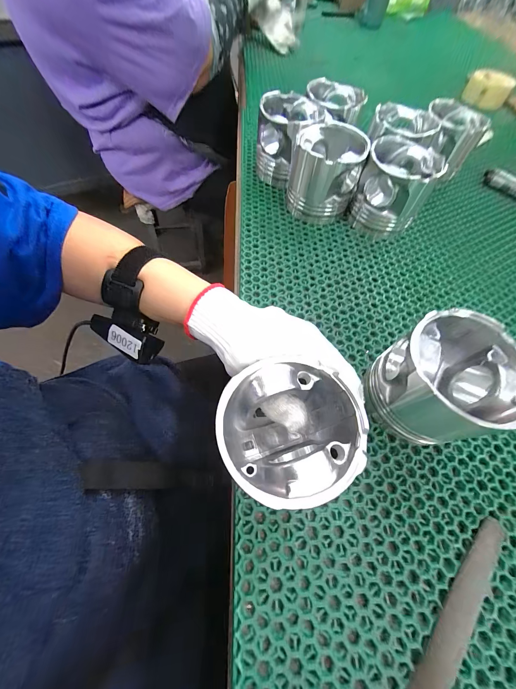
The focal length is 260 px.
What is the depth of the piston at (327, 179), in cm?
36.7
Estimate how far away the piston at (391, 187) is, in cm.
36.2
